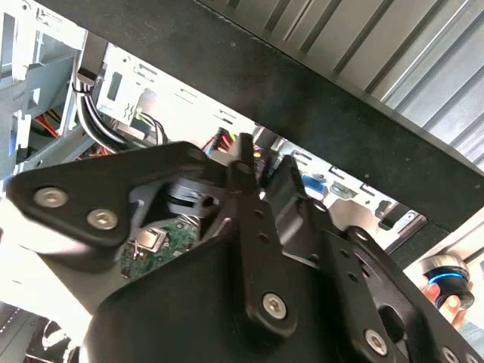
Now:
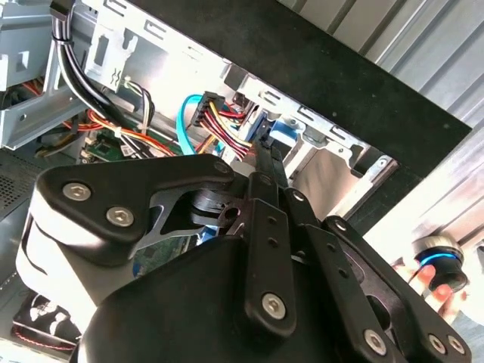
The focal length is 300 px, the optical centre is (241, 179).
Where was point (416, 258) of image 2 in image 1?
[425, 275]
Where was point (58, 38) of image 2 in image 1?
[79, 91]
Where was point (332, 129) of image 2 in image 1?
[362, 187]
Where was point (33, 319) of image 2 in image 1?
[45, 349]
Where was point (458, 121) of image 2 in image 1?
out of view
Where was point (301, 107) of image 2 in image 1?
[332, 167]
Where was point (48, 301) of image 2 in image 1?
[59, 328]
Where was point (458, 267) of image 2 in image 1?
[465, 286]
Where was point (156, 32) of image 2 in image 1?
[187, 97]
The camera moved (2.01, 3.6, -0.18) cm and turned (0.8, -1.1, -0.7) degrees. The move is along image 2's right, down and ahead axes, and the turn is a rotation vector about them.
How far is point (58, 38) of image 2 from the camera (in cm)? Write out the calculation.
Same point in image 1: (79, 91)
Lens distortion: small
Corrected for the turn = (79, 91) rotated by (-0.8, 1.1, 0.7) degrees = (88, 94)
Disparity in y = 94 − 38 = 56 px
Pixels from centre = 94 − 179 = -85 px
Depth = (focal length × move down − pixels from centre × move ahead) ÷ disparity = (300 × 3.6 − (-85) × (-0.18)) ÷ 56 = (1080 − 15.3) ÷ 56 = 1064.7 ÷ 56 = 19.0 cm
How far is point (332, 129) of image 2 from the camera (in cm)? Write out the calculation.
Same point in image 1: (362, 187)
Lens distortion: small
Corrected for the turn = (362, 187) rotated by (-0.8, 1.1, 0.7) degrees = (369, 193)
Disparity in y = 193 − 129 = 64 px
Pixels from centre = 193 − 179 = 14 px
Depth = (focal length × move down − pixels from centre × move ahead) ÷ disparity = (300 × 3.6 − 14 × (-0.18)) ÷ 64 = (1080 − (-2.52)) ÷ 64 = 1082.52 ÷ 64 = 16.9 cm
